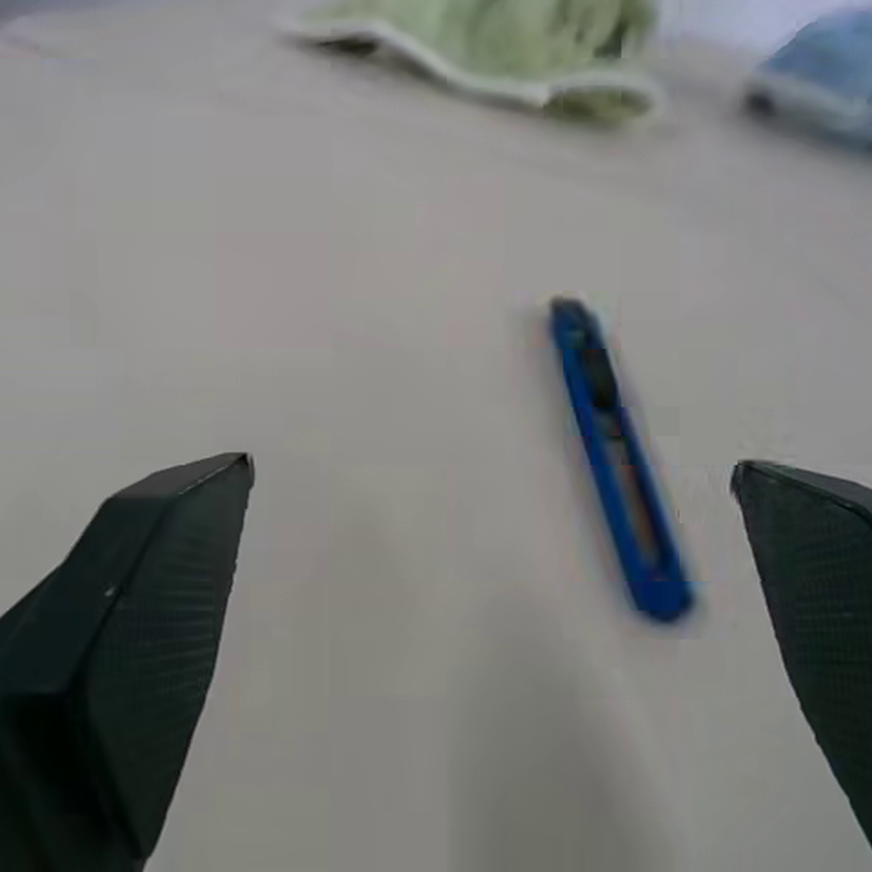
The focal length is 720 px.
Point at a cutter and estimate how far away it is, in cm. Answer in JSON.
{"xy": [620, 456], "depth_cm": 20.4}
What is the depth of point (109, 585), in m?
0.064
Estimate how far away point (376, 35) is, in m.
0.434
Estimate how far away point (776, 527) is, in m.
0.092
